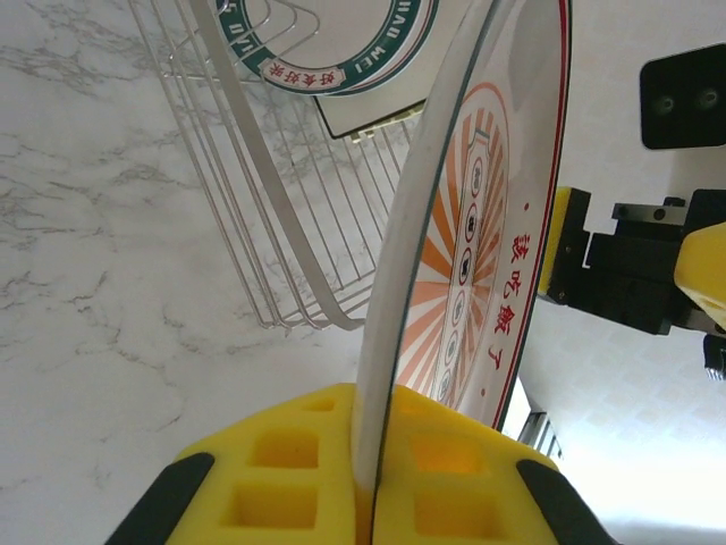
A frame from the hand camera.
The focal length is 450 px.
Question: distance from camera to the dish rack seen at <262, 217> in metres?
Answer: 0.371 metres from the camera.

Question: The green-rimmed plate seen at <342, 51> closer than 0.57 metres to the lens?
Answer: yes

